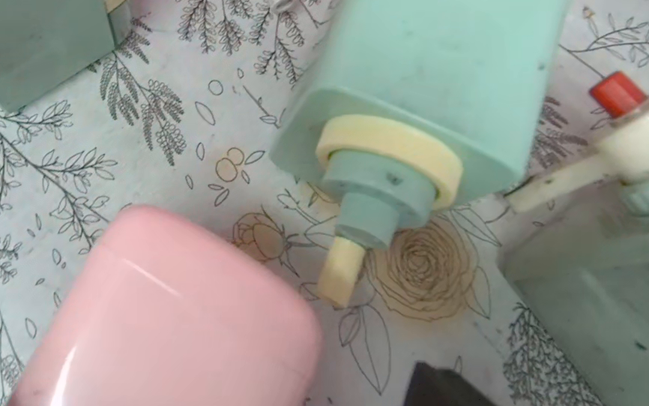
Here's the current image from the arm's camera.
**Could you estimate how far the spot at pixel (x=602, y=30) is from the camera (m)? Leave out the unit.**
0.252

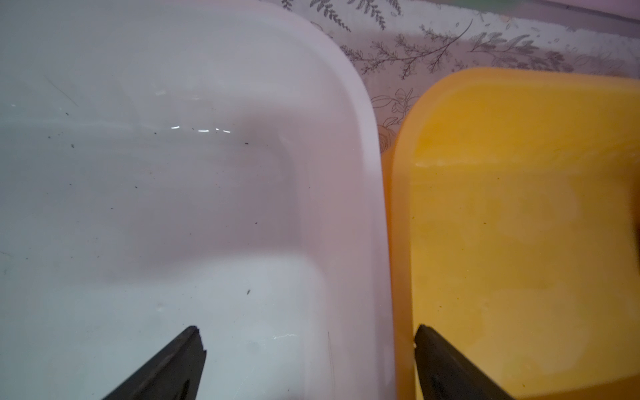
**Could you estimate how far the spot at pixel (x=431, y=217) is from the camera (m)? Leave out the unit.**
0.162

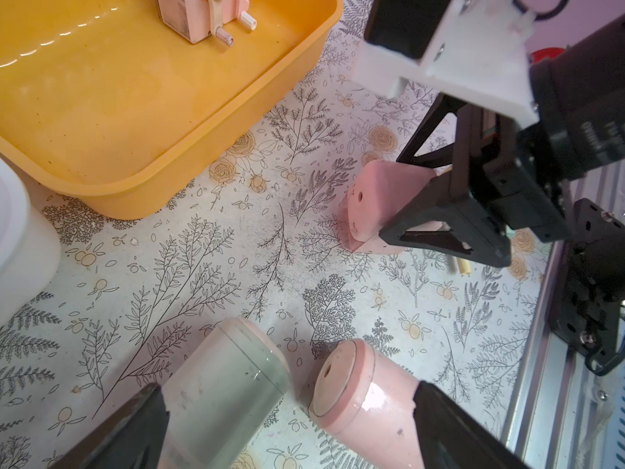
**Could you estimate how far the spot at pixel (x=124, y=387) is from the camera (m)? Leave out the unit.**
0.182

